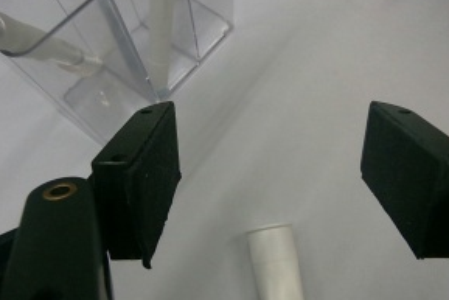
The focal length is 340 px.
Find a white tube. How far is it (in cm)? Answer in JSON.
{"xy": [274, 260], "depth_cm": 16.7}
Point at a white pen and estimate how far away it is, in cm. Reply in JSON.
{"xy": [5, 34], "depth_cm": 10.7}
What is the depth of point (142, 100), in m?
0.200
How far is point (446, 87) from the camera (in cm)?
23.3
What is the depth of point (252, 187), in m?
0.204
